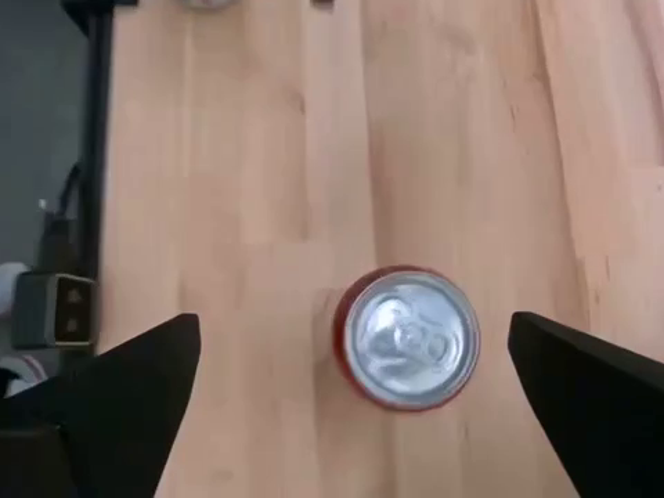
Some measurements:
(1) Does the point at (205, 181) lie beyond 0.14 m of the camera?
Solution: yes
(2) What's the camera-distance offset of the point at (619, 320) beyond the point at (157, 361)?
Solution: 0.224 m
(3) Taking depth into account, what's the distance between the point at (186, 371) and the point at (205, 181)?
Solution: 0.248 m
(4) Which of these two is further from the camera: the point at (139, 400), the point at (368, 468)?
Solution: the point at (368, 468)
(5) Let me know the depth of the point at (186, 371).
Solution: 0.097 m
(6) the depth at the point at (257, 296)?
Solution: 0.309 m
